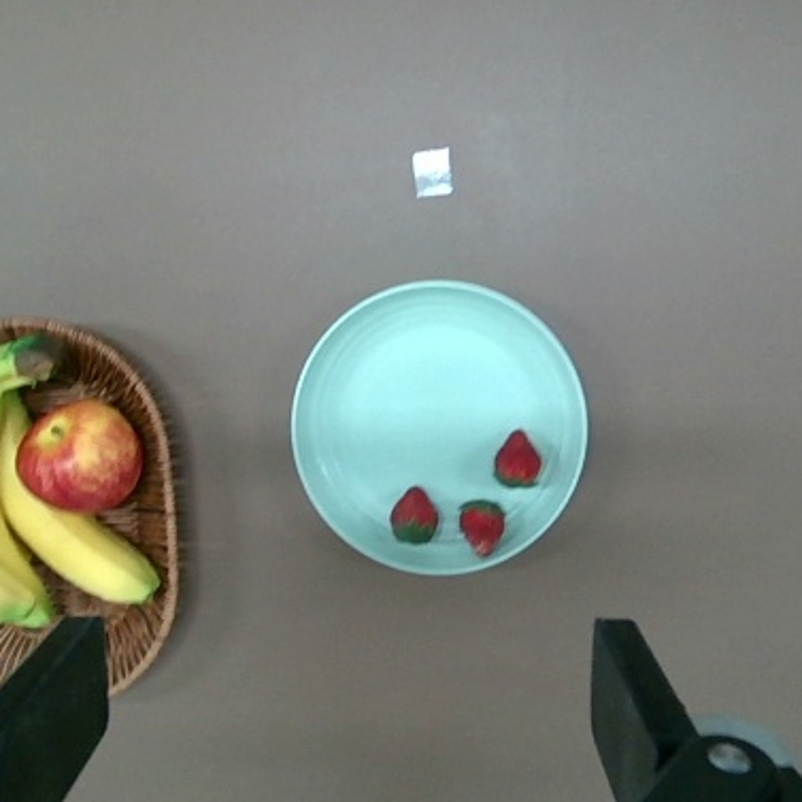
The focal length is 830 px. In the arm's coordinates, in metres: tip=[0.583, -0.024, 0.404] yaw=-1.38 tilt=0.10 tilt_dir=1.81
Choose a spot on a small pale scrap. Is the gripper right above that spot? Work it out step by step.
Small pale scrap: pixel (435, 173)
Going straight down, the gripper lands at: (450, 359)
Error right in the image: about -0.009 m
Error up in the image: about 0.126 m
Image right, in the arm's axes = (cos(yaw), sin(yaw)) = (cos(-1.38), sin(-1.38)) = (0.190, -0.982)
Image up, in the arm's axes = (-sin(yaw), cos(yaw)) = (0.982, 0.190)
Move = error right * image right + error up * image up = -0.009 * (0.190, -0.982) + 0.126 * (0.982, 0.190) = (0.122, 0.033) m
Target = tip + move = (0.583, -0.024) + (0.122, 0.033) = (0.705, 0.009) m
Distance to move = sqrt(0.122^2 + 0.033^2) = 0.126 m
Lined up (within 0.02 m)? 0.126 >= 0.02, so no
